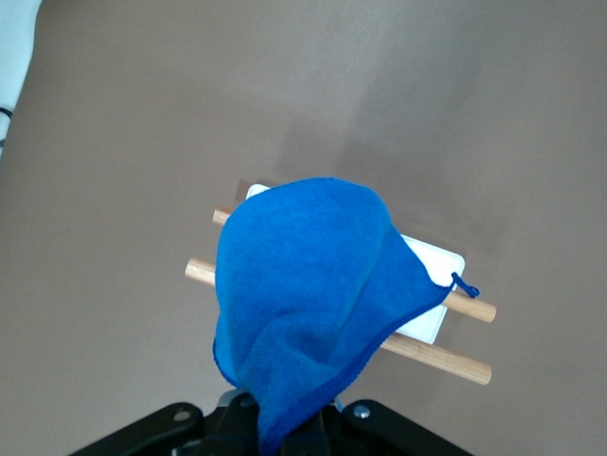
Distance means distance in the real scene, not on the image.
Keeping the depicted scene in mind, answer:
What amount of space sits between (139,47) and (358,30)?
235 mm

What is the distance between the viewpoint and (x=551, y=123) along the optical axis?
1.215 ft

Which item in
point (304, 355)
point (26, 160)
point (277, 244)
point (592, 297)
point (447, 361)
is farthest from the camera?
point (26, 160)

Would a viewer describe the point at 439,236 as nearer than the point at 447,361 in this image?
No

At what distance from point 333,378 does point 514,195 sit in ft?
1.101

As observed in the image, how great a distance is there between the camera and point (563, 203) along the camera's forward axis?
376mm

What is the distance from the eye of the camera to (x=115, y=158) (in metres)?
0.415

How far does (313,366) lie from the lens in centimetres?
13.0

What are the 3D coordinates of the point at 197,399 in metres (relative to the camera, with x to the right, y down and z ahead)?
(-0.123, 0.199, 0.430)

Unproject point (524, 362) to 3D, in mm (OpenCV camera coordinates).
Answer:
(237, 145, 393)

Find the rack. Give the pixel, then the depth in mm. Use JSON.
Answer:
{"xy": [439, 359], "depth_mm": 275}

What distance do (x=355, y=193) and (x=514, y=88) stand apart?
277 mm

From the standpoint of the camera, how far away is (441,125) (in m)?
0.380

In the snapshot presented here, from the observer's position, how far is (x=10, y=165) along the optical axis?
426mm

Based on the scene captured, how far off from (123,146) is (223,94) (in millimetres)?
125

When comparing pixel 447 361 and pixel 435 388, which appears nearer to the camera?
pixel 447 361

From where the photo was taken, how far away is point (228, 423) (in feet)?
0.346

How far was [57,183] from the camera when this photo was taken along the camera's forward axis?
423 mm

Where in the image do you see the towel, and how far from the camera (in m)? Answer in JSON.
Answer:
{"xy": [308, 294], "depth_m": 0.158}
